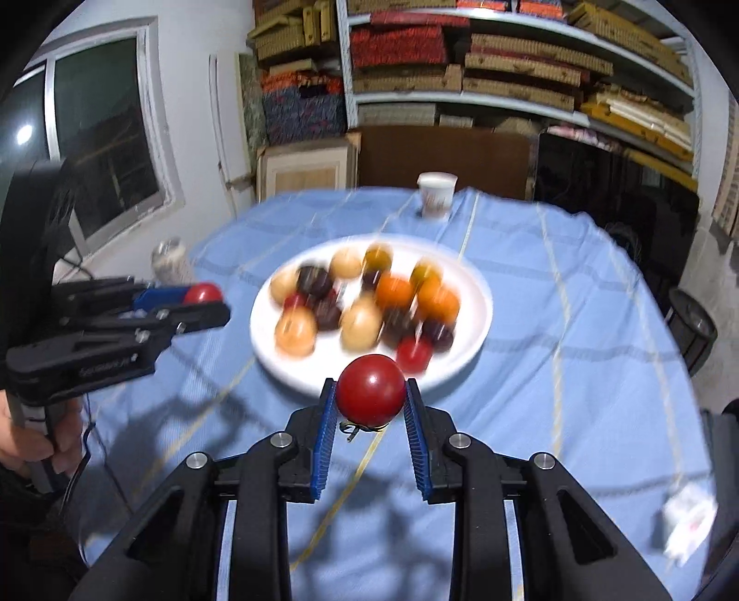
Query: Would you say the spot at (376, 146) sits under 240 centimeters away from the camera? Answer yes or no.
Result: Yes.
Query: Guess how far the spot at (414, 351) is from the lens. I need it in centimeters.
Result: 23.8 centimeters.
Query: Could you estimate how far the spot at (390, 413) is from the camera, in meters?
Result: 0.109 meters.
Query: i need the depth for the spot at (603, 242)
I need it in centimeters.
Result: 41.4 centimeters.
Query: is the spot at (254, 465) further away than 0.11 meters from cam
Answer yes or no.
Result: No.
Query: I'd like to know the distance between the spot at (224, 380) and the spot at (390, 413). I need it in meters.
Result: 0.225 meters.
